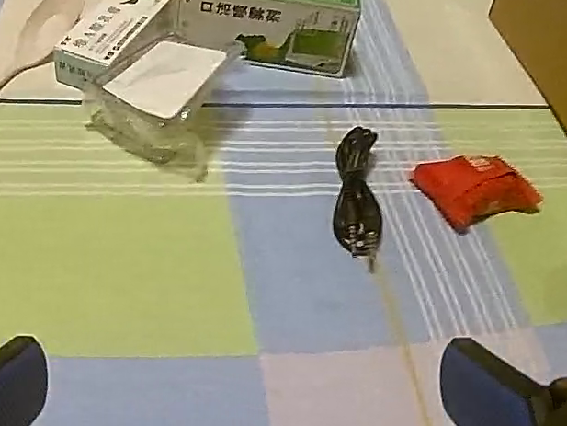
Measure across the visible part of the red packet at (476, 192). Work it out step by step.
Actual size ≈ 3.6 cm
Edges: (467, 156), (483, 216)
Size in the image = √((483 − 467)² + (216 − 156)²) = 62 px
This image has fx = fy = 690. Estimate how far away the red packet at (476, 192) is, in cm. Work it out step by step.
Distance from the camera = focal length × actual size ÷ size in the image = 690 × 3.6 ÷ 62 = 40.1 cm
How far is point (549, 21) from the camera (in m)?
0.454
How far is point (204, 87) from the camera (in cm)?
37.2
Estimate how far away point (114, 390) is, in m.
0.283
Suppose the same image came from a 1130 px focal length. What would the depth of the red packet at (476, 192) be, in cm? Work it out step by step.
Distance from the camera = focal length × actual size ÷ size in the image = 1130 × 3.6 ÷ 62 = 65.6 cm
